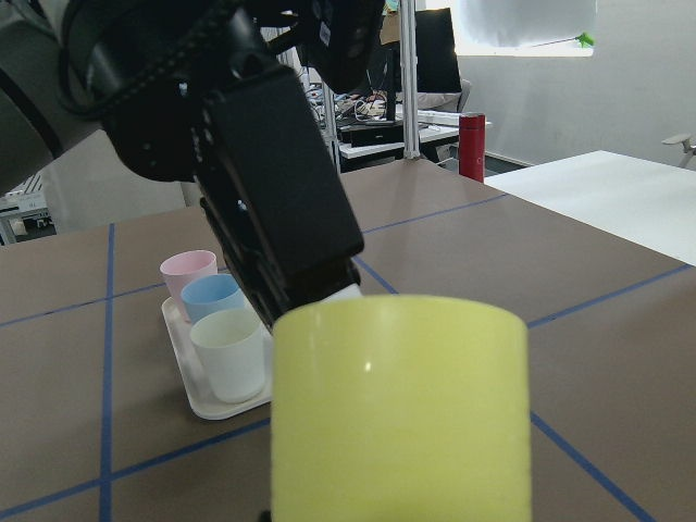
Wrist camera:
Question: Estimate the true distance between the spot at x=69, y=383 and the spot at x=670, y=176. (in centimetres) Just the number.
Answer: 146.8

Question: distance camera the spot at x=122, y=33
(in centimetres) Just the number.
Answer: 20.3

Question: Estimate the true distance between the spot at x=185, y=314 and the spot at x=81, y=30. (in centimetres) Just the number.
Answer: 54.7

